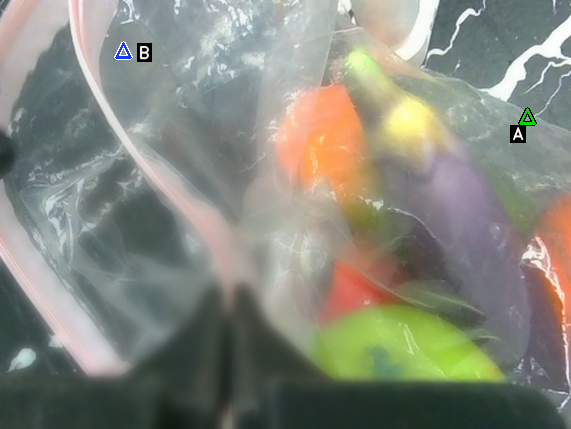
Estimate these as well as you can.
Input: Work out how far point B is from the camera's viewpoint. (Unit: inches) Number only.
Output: 11.5
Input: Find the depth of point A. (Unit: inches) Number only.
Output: 10.0
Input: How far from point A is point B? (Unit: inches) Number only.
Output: 8.9
